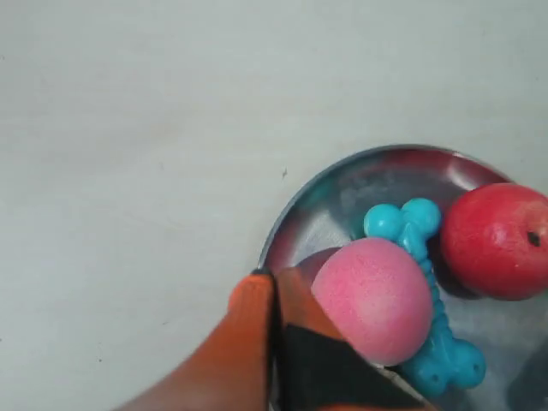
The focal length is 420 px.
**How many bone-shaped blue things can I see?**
There is one bone-shaped blue thing.

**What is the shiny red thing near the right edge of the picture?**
A red apple

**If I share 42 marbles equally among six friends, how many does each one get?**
Each friend gets 7 marbles.

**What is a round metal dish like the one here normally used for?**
It is normally used for holding or serving food.

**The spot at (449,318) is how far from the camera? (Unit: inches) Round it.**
13

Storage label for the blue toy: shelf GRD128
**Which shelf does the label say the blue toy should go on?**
Shelf GRD128

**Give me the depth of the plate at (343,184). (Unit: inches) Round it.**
13

